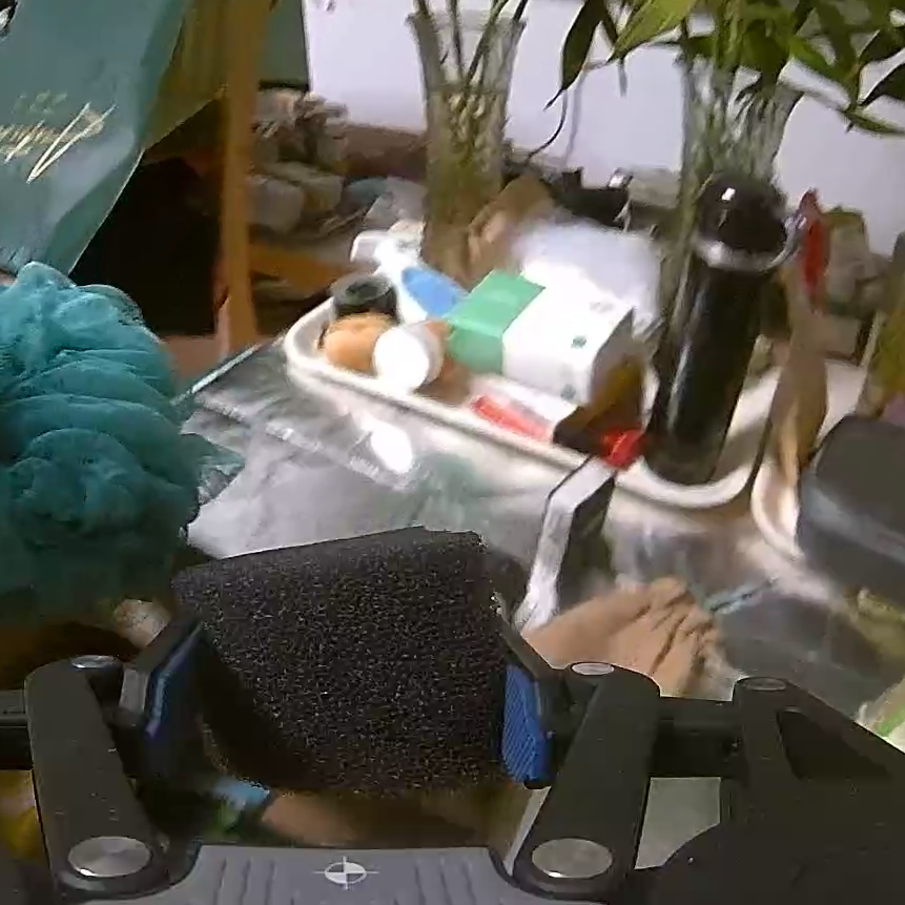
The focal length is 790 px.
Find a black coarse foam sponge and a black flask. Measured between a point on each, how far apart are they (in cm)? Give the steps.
Black coarse foam sponge: at (351, 659), depth ≈ 12.4 cm
Black flask: at (742, 237), depth ≈ 45.7 cm
Difference in the image plane ≈ 30.9 cm
Depth difference = 45.7 - 12.4 = 33.3 cm
Total distance = √(difference in the image plane² + depth difference²) = √(30.9² + 33.3²) = 45.4 cm
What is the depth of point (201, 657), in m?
0.127
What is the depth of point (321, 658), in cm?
12.4
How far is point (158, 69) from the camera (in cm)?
80.8
